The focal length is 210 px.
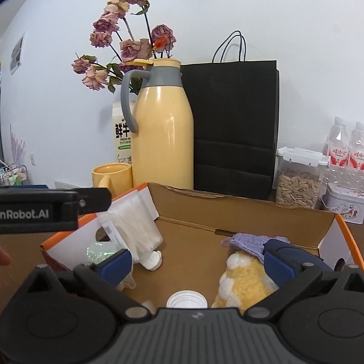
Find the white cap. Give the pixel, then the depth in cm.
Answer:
[186, 301], 18.2 cm

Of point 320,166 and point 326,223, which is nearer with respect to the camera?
point 326,223

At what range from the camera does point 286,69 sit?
447 millimetres

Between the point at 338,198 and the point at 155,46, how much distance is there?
505 mm

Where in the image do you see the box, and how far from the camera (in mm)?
(254, 218), 307 mm

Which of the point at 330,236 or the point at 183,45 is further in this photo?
the point at 183,45

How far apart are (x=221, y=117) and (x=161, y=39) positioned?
0.231 m

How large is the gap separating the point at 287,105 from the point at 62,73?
1.111m

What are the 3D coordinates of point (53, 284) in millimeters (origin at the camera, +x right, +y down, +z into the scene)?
(-52, 39, 63)

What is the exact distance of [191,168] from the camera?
457mm

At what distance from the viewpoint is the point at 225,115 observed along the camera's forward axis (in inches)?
18.37

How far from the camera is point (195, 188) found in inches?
21.80

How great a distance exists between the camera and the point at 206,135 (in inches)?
19.94

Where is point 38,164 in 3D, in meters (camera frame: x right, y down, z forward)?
(-1.066, -0.156, 1.276)

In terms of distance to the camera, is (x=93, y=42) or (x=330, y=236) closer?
(x=330, y=236)

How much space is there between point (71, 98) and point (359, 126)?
1170 mm

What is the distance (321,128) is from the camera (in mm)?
445

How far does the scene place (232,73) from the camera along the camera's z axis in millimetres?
430

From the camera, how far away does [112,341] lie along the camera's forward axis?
40 millimetres
